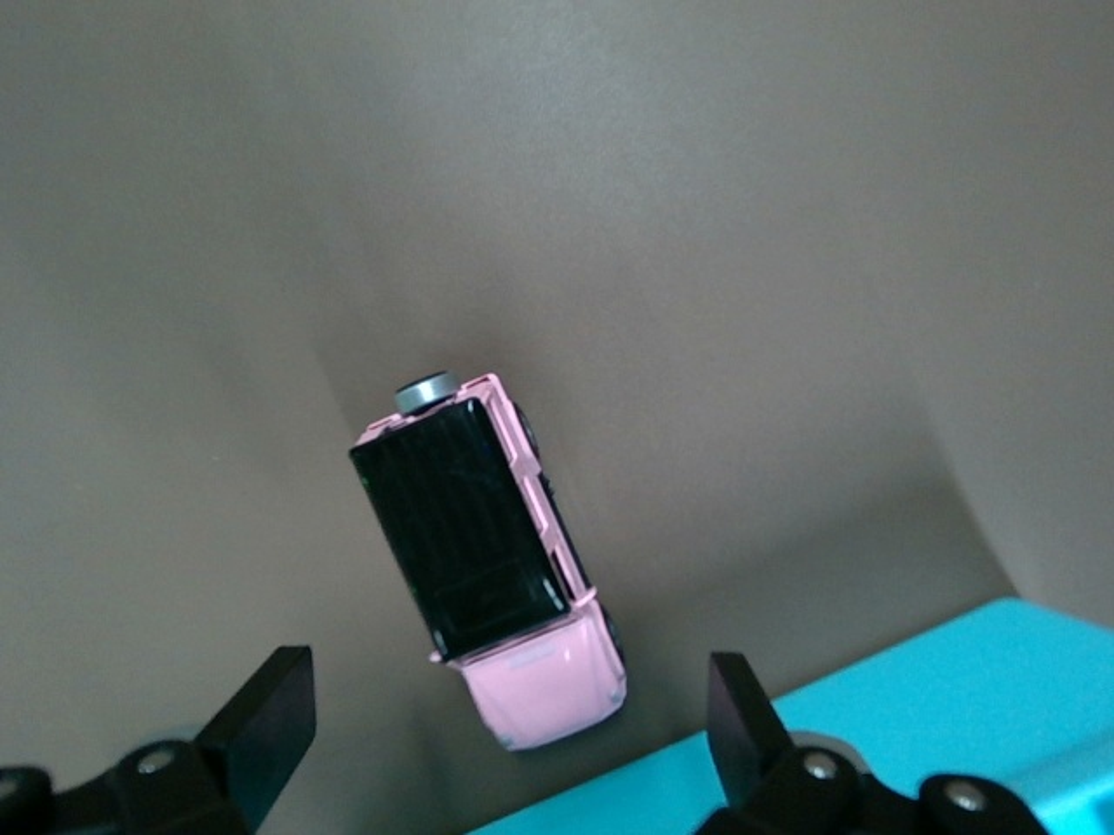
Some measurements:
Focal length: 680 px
The longest measurement of the pink jeep toy is around 0.12 m.
A grasp on the pink jeep toy requires a jaw opening of about 0.05 m.
Relative to the camera, the pink jeep toy sits at a depth of 0.20 m.
